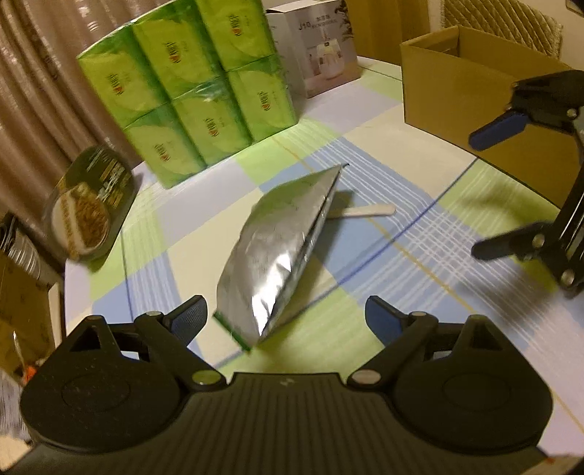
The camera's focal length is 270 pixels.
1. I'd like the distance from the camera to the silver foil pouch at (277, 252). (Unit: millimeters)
221mm
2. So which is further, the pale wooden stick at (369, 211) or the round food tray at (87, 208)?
The round food tray
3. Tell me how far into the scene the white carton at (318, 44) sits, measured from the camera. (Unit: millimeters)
398mm
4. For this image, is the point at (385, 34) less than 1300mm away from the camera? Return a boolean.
True
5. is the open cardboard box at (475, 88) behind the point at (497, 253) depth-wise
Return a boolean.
True
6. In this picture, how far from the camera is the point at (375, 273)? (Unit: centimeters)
24.3cm
